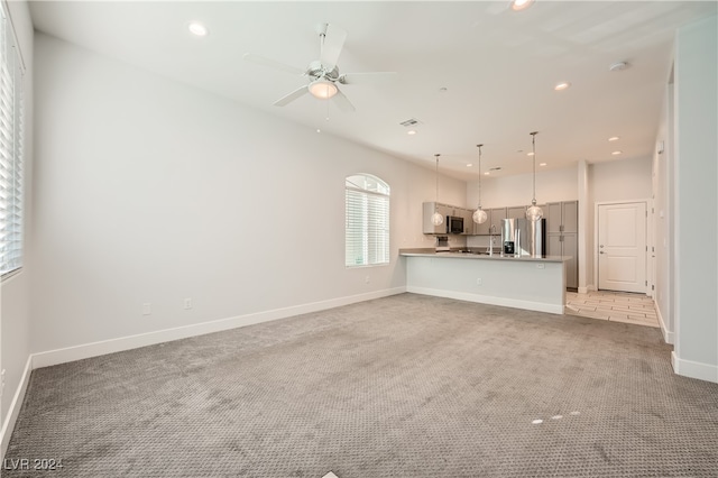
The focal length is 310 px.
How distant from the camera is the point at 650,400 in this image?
2305 mm

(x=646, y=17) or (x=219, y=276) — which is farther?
(x=219, y=276)

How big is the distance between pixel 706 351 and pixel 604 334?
136cm

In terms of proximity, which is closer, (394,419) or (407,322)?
(394,419)

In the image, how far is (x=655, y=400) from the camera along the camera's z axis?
90.7 inches

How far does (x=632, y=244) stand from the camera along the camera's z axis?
7.04 m

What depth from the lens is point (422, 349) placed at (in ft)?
11.2

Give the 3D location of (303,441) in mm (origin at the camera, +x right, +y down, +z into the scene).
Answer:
(-330, 1203, 1833)

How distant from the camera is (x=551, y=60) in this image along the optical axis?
3201 millimetres

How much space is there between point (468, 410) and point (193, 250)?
345 cm

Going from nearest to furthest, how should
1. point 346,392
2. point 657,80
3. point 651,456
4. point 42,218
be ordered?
point 651,456
point 346,392
point 42,218
point 657,80

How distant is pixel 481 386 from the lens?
2.54 meters

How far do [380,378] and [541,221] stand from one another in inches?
277

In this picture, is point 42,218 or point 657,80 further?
point 657,80

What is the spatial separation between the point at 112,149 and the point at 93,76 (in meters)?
0.73

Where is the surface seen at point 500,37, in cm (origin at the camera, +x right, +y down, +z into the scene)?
(131, -186, 286)

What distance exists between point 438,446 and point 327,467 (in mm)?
649

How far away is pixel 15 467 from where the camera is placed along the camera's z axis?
1611mm

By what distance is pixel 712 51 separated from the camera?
2584mm

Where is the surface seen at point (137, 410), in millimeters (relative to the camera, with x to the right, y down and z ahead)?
(-1562, 1206, 2176)

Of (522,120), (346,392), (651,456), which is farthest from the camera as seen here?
(522,120)

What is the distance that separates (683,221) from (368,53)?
3.25 meters

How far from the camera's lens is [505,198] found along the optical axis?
883 centimetres
